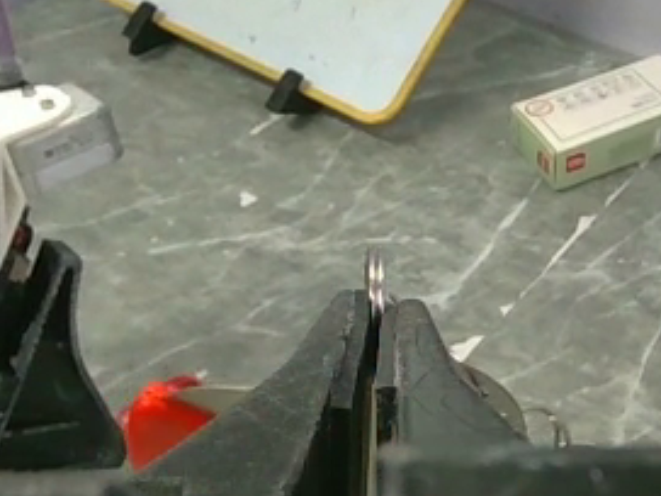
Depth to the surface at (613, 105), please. 576 mm
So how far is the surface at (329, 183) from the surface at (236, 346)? 136 mm
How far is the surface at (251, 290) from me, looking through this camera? 545 mm
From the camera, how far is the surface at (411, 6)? 615 mm
